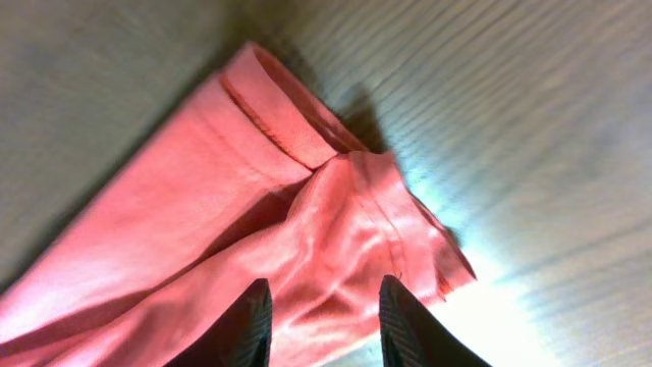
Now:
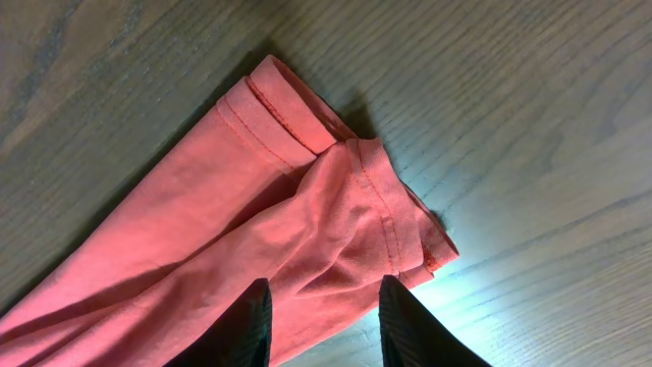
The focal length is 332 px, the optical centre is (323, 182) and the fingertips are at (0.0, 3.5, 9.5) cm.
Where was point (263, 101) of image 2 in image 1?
[242, 106]
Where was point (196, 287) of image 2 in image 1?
[168, 323]
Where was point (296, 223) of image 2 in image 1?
[287, 251]
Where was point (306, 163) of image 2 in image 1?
[298, 180]
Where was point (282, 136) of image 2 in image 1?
[268, 149]
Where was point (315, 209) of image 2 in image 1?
[309, 231]
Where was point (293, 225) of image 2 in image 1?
[284, 254]
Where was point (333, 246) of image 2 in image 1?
[332, 274]
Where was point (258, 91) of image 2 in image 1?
[236, 93]
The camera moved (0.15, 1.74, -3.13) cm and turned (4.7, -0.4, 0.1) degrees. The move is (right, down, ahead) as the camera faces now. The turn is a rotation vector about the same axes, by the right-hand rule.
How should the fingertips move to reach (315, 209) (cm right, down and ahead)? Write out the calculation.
In image 1: (309, 231)
Lens distortion: small
Corrected for the turn = (309, 231) rotated by (-4.7, 0.4, -0.1) degrees = (311, 259)
Shift in y = 259 - 209 = 50 px
Pixels from centre = 259 - 182 = 77 px
Depth = (focal length * move down - pixels from centre * move ahead) / shift = (332 * 1.74 - 77 * (-3.13)) / 50 = (577.68 - (-241.01)) / 50 = 818.69 / 50 = 16.4 cm
Right of the camera = (x - centre x) * depth / focal length = (315 - 323) * 16.4 / 332 = -0.4 cm
Down from the camera = (y - centre y) * depth / focal length = (209 - 182) * 16.4 / 332 = 1.3 cm
From the fingertips = (right, down, depth) - fingertips = (-0.4, 1.3, 16.4) - (0.0, 3.5, 9.5) = (-0.4, -2.2, 6.9) cm
Between the fingers? no
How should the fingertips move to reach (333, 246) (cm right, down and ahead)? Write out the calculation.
In image 1: (332, 274)
Lens distortion: small
Corrected for the turn = (332, 274) rotated by (-4.7, 0.4, -0.1) degrees = (335, 304)
Shift in y = 304 - 246 = 58 px
Pixels from centre = 304 - 182 = 122 px
Depth = (focal length * move down - pixels from centre * move ahead) / shift = (332 * 1.74 - 122 * (-3.13)) / 58 = (577.68 - (-381.86)) / 58 = 959.54 / 58 = 16.5 cm
Right of the camera = (x - centre x) * depth / focal length = (333 - 323) * 16.5 / 332 = 0.5 cm
Down from the camera = (y - centre y) * depth / focal length = (246 - 182) * 16.5 / 332 = 3.2 cm
From the fingertips = (right, down, depth) - fingertips = (0.5, 3.2, 16.5) - (0.0, 3.5, 9.5) = (0.5, -0.3, 7.0) cm
Between the fingers? no
